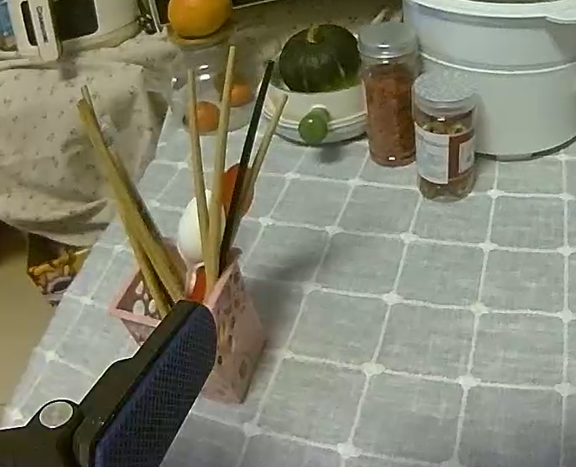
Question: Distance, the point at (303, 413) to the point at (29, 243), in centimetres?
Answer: 70.3

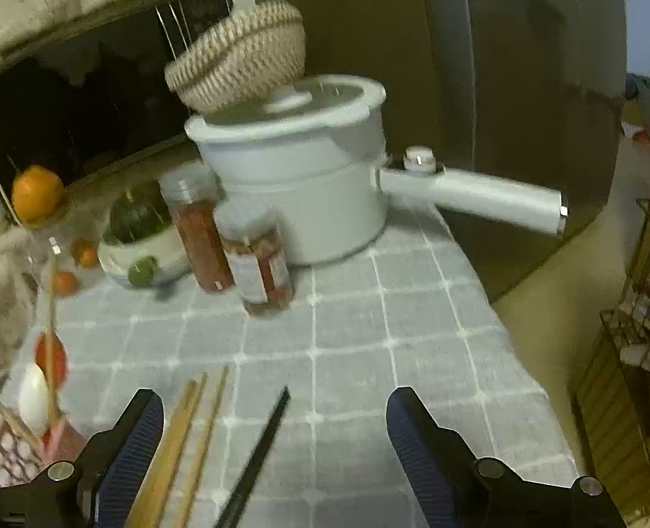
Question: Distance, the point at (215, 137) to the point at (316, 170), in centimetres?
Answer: 10.3

